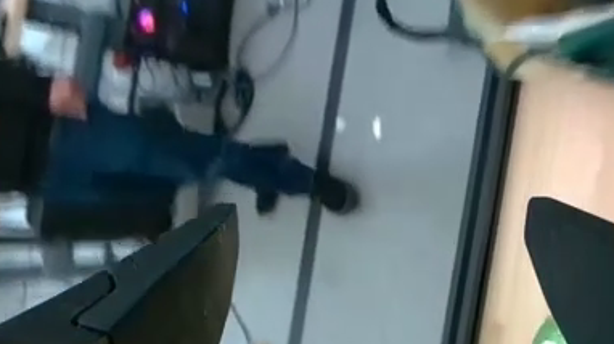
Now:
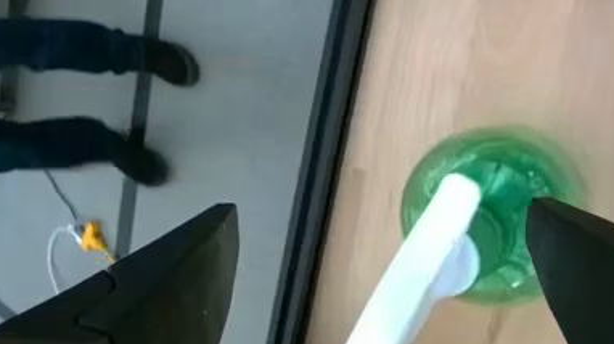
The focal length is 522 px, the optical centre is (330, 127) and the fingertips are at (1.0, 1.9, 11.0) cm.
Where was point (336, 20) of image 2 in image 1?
[474, 177]
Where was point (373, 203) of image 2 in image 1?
out of view
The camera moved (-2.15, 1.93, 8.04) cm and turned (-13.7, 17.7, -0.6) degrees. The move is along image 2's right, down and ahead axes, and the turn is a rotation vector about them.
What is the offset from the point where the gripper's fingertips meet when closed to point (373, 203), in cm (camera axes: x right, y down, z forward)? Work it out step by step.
In image 1: out of view, so can't triangulate
Depth by eye ≈ 33.0 cm
Right of the camera = (x - centre x) * depth / focal length = (373 - 330) * 33.0 / 522 = 2.7 cm
Down from the camera = (y - centre y) * depth / focal length = (203 - 127) * 33.0 / 522 = 4.8 cm
From the fingertips = (right, down, depth) - fingertips = (2.7, 4.8, 33.0) - (1.0, 1.9, 11.0) = (1.7, 2.9, 22.0) cm
Between the fingers? no
